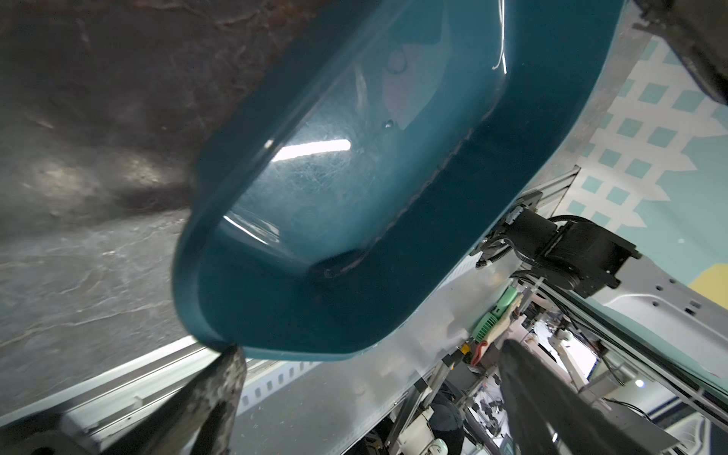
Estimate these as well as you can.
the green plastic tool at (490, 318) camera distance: 75.7 centimetres
